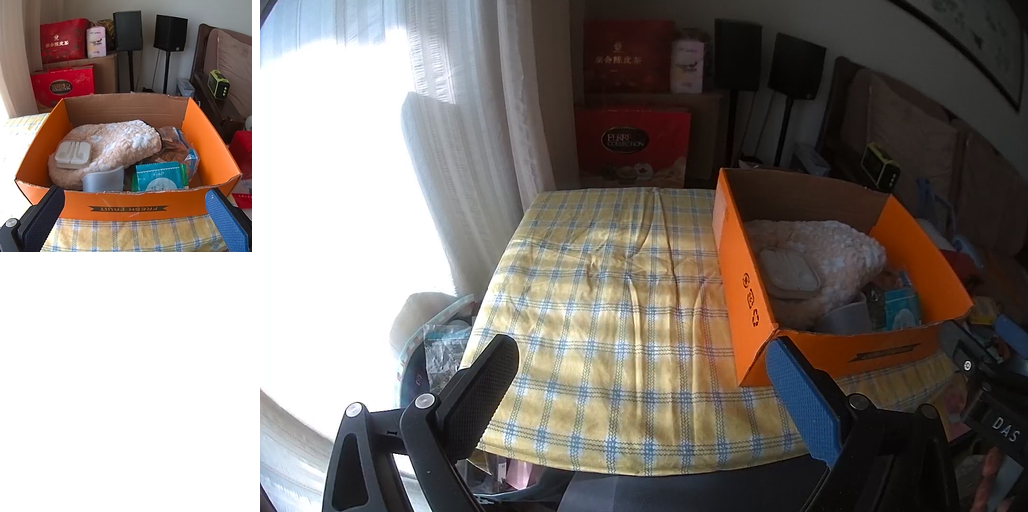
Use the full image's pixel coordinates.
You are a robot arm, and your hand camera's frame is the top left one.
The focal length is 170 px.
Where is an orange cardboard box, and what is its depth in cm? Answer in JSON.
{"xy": [129, 210], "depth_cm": 20.3}
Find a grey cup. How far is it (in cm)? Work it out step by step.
Position in the image: (103, 181)
Opposite edges: (82, 180), (124, 178)
Span in the image = √((124 − 82)² + (180 − 178)²) = 42 px
Physical span ≈ 6.0 cm
Depth = focal length × physical span ÷ span in the image = 170 × 6.0 ÷ 42 = 24.3 cm
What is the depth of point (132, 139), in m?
0.28
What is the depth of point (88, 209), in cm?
20.2
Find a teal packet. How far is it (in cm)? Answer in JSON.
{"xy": [159, 178], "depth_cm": 23.4}
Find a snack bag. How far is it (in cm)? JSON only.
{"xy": [175, 144], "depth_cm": 34.6}
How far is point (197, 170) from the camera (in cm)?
31.5
